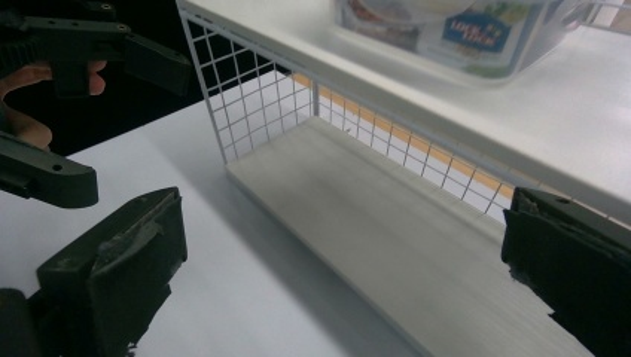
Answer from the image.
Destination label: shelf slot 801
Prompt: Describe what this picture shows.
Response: A two-level rack with white wire mesh sides stands on a pale surface, with a clear plastic container on its upper shelf, dark gripper jaws in front and part of a hand at the left.

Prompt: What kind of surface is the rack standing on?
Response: It stands on a plain, pale white or light grey surface.

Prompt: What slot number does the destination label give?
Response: Slot 801

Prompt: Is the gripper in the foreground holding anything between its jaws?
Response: No, its jaws are open and empty.

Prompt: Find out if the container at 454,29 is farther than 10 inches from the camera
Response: Nope

